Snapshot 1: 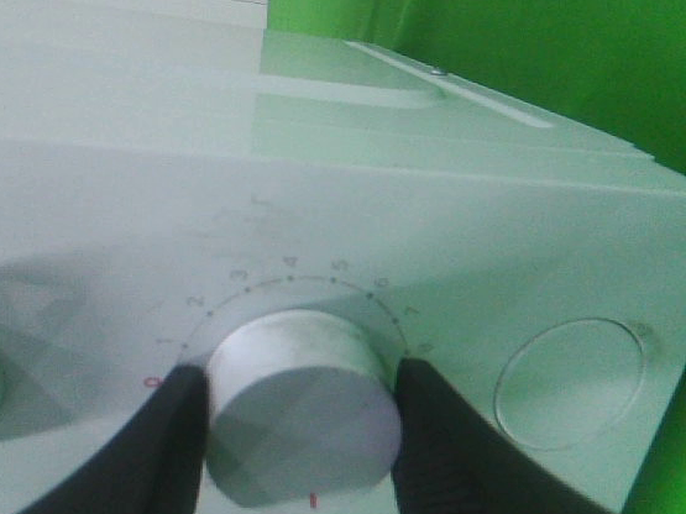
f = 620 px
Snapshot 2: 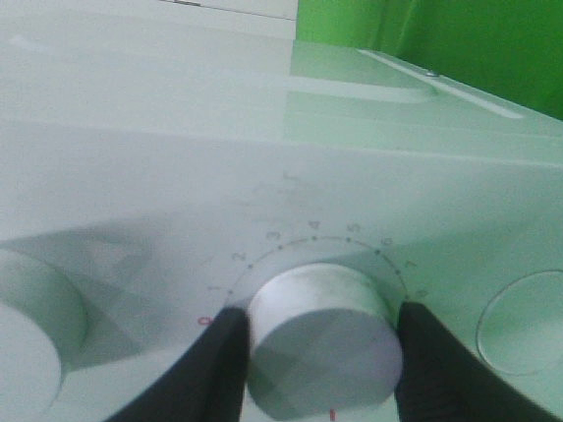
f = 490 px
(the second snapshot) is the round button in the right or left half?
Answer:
Right.
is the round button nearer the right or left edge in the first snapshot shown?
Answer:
Right.
